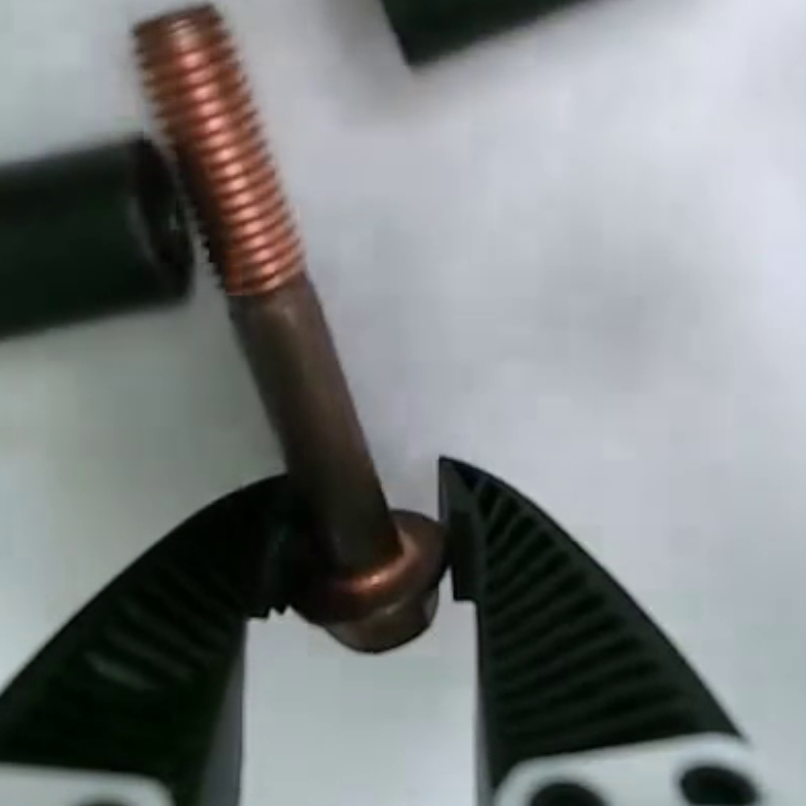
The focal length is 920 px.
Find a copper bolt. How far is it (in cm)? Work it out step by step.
Pixel: (273, 300)
Edges: (205, 4), (391, 648)
Span in pixels = √((391 - 205)² + (648 - 4)²) = 670 px
Real span ≈ 7.9 cm
Distance = focal length × real span / span in pixels = 920 × 7.9 / 670 = 10.8 cm
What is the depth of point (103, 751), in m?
0.081
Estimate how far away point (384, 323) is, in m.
0.119
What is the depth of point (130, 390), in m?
0.122
